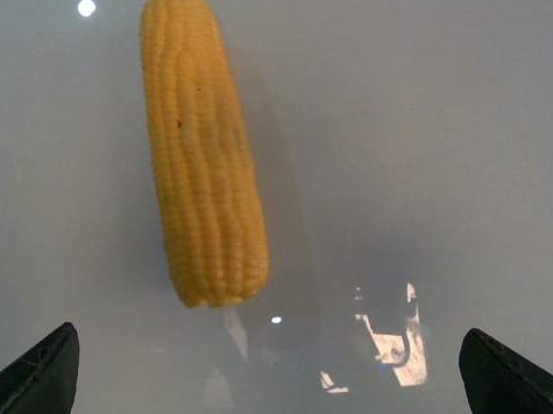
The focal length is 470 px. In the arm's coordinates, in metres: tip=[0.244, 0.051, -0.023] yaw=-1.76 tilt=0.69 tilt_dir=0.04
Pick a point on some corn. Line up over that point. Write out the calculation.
Corn: pixel (204, 147)
Spot straight below the gripper: (295, 321)
Offset right in the image ~ -0.037 m
Offset up in the image ~ 0.076 m
Image right, in the arm's axes = (cos(yaw), sin(yaw)) = (cos(-1.76), sin(-1.76)) = (-0.188, -0.982)
Image up, in the arm's axes = (-sin(yaw), cos(yaw)) = (0.982, -0.188)
Move = offset right * image right + offset up * image up = -0.037 * (-0.188, -0.982) + 0.076 * (0.982, -0.188) = (0.082, 0.022) m
New position = tip + move = (0.244, 0.051) + (0.082, 0.022) = (0.326, 0.073) m
Distance to move = sqrt(0.082**2 + 0.022**2) = 0.085 m
Lined up to begin with (within 0.02 m)? 0.085 >= 0.02, so no
